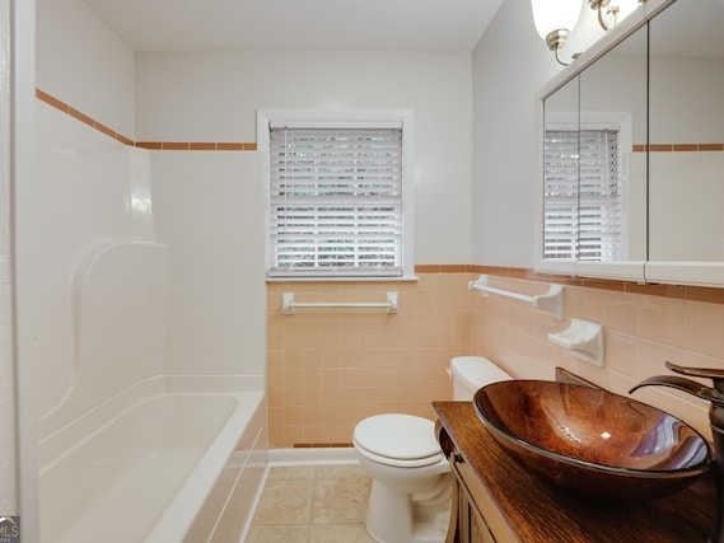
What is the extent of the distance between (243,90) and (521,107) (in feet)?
4.94

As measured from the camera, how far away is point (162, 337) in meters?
1.99

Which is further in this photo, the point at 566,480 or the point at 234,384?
the point at 234,384

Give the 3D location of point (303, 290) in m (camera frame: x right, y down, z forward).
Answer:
(-0.35, 0.11, 2.05)

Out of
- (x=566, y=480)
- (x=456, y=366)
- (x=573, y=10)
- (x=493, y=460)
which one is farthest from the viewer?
(x=456, y=366)

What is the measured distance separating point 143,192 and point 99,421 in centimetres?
121

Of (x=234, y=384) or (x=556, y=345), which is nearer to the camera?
(x=556, y=345)

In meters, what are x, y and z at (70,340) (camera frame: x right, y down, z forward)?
(-1.28, 0.30, 1.48)

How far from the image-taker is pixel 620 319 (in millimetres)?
1041

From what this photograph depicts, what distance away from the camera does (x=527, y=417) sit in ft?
3.17

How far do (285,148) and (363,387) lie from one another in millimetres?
1520

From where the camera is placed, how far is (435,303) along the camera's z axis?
2.11 m

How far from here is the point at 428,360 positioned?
2.10 metres

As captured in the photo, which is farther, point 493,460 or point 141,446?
point 141,446

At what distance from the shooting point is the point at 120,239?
1783 millimetres

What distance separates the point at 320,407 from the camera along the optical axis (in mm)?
2069

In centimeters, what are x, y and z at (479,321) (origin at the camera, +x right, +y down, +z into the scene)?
(66, 28, 202)

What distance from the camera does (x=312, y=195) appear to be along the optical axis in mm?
2136

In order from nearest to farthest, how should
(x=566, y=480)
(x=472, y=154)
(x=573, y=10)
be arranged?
1. (x=566, y=480)
2. (x=573, y=10)
3. (x=472, y=154)

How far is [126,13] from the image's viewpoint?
170 centimetres

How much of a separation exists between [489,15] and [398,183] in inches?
36.8

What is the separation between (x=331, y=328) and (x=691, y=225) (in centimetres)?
163

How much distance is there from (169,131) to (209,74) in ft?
1.34
